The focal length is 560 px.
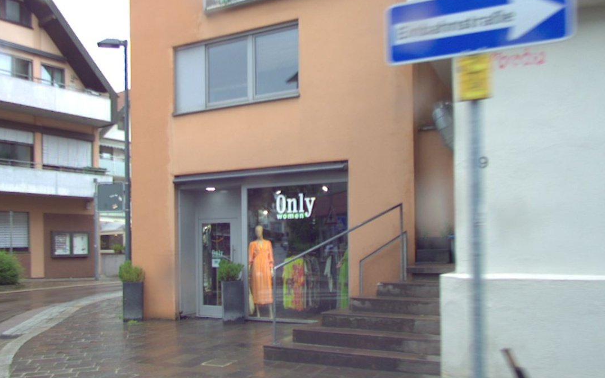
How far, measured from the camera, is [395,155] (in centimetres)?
972

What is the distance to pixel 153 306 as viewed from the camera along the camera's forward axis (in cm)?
1144

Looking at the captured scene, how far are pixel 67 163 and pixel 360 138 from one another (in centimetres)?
1970

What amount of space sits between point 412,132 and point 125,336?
6678 mm

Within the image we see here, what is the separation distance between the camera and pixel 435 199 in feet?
32.3

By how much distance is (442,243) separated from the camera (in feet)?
31.3

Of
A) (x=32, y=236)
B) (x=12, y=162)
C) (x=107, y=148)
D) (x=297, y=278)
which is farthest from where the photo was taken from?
(x=107, y=148)

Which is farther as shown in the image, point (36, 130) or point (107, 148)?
point (107, 148)

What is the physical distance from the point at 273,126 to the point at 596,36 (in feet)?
27.1

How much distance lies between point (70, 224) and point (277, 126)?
59.7 ft

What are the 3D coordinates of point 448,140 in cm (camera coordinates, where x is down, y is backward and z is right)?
(-74, -955, 233)

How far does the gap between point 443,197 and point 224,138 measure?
4.21 m

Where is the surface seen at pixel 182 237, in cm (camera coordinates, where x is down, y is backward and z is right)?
(98, -1147, -251)

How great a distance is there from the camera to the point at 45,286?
21310 millimetres

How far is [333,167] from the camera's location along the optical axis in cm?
1009

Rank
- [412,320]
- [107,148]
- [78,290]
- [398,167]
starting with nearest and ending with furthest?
[412,320] → [398,167] → [78,290] → [107,148]

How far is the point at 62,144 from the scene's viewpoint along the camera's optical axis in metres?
25.5

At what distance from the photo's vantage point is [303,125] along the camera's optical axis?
34.2 ft

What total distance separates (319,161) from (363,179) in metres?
0.88

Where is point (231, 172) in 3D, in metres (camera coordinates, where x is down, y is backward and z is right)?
(-0.30, -11.10, -1.41)

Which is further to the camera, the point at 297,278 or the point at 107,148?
the point at 107,148

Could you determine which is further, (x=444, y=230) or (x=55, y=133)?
(x=55, y=133)

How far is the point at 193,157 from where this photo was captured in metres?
11.3
